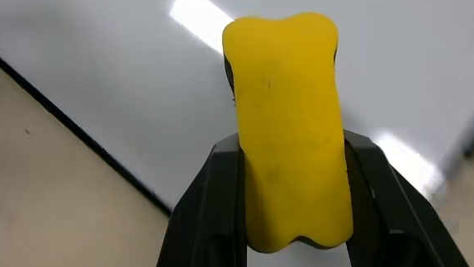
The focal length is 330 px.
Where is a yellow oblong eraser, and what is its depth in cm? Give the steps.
Pixel: (282, 59)
Edges: (278, 19), (296, 239)
Apparent size = sqrt((296 - 278)^2 + (239 - 19)^2) = 221 px
Real size ≈ 6.1 cm
Depth = focal length * real size / apparent size = 330 * 6.1 / 221 = 9.1 cm
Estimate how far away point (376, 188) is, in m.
0.069
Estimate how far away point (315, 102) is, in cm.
8.8
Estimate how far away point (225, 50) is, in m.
0.095
